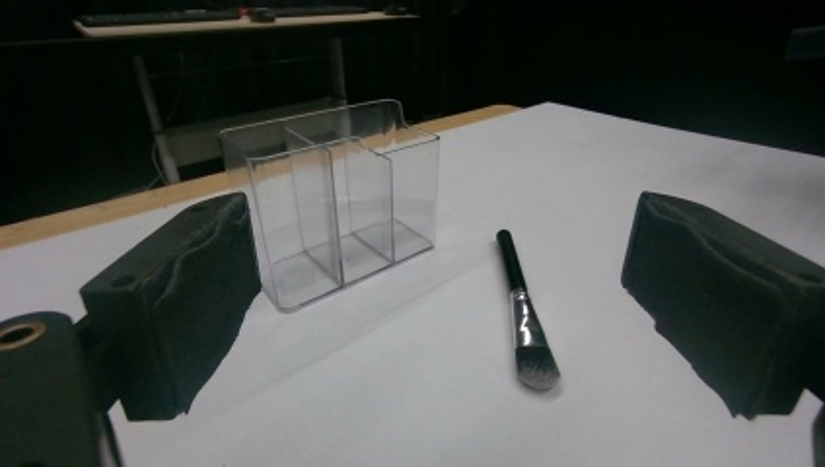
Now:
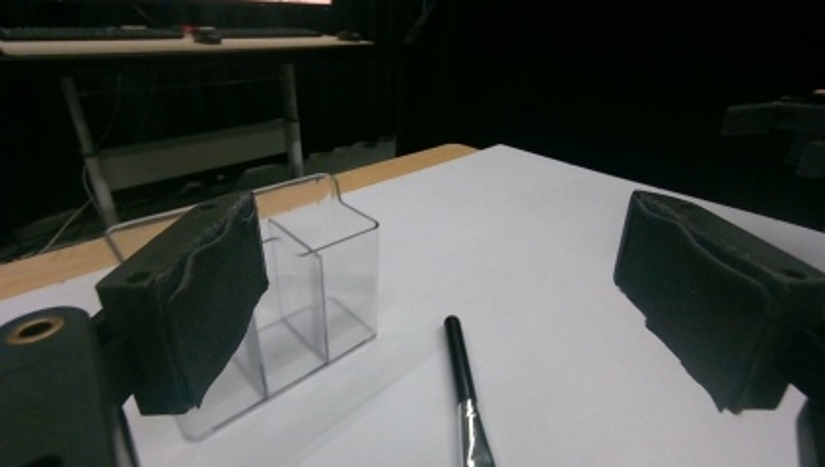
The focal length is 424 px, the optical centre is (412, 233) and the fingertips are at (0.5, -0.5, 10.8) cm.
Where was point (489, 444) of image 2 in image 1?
[538, 319]
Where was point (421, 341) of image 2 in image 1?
[475, 251]
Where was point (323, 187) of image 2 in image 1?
[391, 114]
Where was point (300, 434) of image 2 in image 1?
[372, 313]
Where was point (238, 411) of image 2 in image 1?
[319, 294]
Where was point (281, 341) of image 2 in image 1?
[352, 248]
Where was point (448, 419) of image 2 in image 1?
[501, 305]
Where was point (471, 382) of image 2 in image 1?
[522, 275]
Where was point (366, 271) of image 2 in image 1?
[426, 197]
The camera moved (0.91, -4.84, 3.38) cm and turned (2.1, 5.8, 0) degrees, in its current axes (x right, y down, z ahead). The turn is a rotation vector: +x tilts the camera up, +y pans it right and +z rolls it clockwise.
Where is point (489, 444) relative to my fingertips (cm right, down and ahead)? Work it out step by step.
Match in image 1: (538, 319)
Lens distortion: small
Corrected for the turn = (538, 319) rotated by (-2.1, -5.8, 0) degrees = (493, 333)
Disparity in y = 333 − 444 = -111 px
Pixels from centre = 333 − 233 = 100 px
Depth = (focal length × move down − pixels from centre × move ahead) / disparity = (424 × (-4.84) − 100 × 3.38) / (-111) = (-2052.16 − 338) / (-111) = -2390.16 / (-111) = 21.5 cm
Right of the camera = (x − centre x) × depth / focal length = (489 − 412) × 21.5 / 424 = 3.9 cm
Down from the camera = (y − centre y) × depth / focal length = (444 − 233) × 21.5 / 424 = 10.7 cm
From the fingertips = (right, down, depth) − fingertips = (3.9, 10.7, 21.5) − (0.5, -0.5, 10.8) = (3.4, 11.2, 10.7) cm
Between the fingers? no
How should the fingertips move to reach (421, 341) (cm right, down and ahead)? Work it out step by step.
Match in image 1: (475, 251)
Lens distortion: small
Corrected for the turn = (475, 251) rotated by (-2.1, -5.8, 0) degrees = (432, 266)
Disparity in y = 266 − 341 = -75 px
Pixels from centre = 266 − 233 = 33 px
Depth = (focal length × move down − pixels from centre × move ahead) / disparity = (424 × (-4.84) − 33 × 3.38) / (-75) = (-2052.16 − 111.54) / (-75) = -2163.7 / (-75) = 28.8 cm
Right of the camera = (x − centre x) × depth / focal length = (421 − 412) × 28.8 / 424 = 0.6 cm
Down from the camera = (y − centre y) × depth / focal length = (341 − 233) × 28.8 / 424 = 7.3 cm
From the fingertips = (right, down, depth) − fingertips = (0.6, 7.3, 28.8) − (0.5, -0.5, 10.8) = (0.1, 7.8, 18.0) cm
Between the fingers? no
